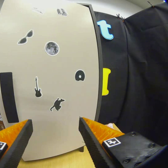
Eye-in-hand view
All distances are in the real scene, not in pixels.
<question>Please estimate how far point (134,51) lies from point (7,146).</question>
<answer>Straight line: 113.1 centimetres.</answer>
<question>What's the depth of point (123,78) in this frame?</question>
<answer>I'd say 100.9 centimetres.</answer>
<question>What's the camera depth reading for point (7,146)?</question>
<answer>About 5.7 centimetres from the camera.</answer>
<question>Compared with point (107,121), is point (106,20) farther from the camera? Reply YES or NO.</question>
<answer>NO</answer>
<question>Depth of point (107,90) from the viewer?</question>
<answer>The camera is 98.2 centimetres from point (107,90).</answer>
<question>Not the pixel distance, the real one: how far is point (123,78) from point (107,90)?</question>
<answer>About 22.8 centimetres.</answer>
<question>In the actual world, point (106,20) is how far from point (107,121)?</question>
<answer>Around 124.1 centimetres.</answer>
